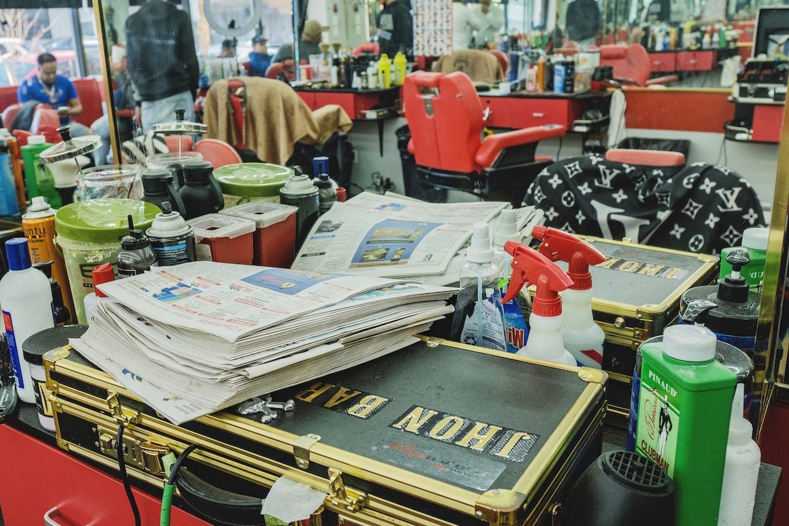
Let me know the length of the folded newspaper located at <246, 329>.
approximately 39.0 centimeters

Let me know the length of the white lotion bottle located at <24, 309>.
approximately 19.8 centimeters

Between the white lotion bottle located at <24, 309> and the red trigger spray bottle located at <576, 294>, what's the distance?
approximately 64.0 centimeters

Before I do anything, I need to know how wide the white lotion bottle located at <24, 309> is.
approximately 6.0 centimeters

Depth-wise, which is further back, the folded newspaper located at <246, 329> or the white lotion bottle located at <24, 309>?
the white lotion bottle

